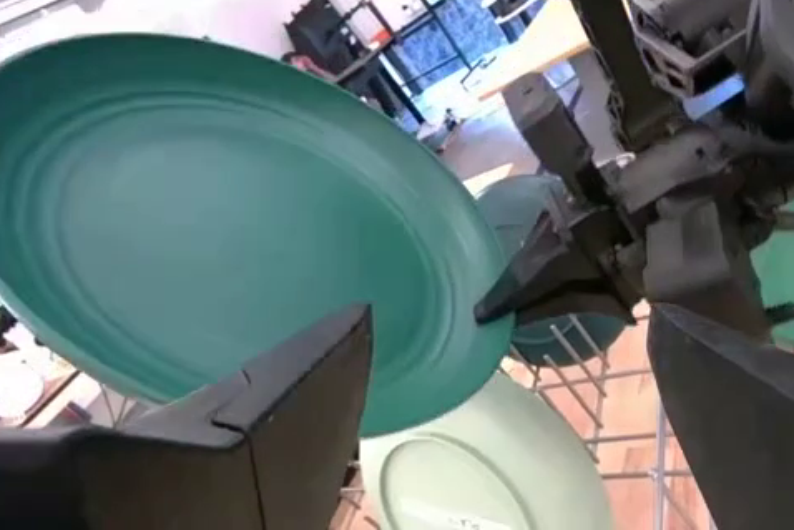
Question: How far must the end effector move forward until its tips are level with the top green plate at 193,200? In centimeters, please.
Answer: 12.9 cm.

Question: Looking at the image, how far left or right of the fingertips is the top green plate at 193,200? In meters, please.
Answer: 0.129 m left.

